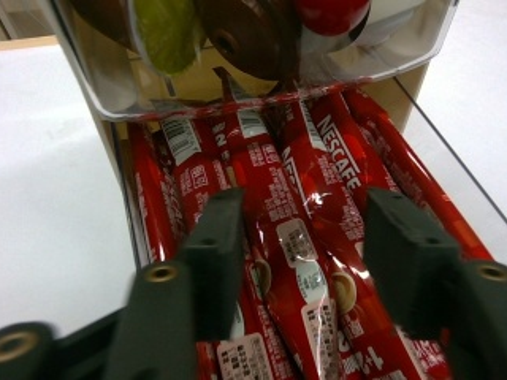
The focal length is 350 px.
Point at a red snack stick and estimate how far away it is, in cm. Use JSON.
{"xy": [298, 288], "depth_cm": 10.8}
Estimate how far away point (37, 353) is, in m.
0.05
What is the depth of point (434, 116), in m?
0.28
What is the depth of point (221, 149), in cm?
14.4
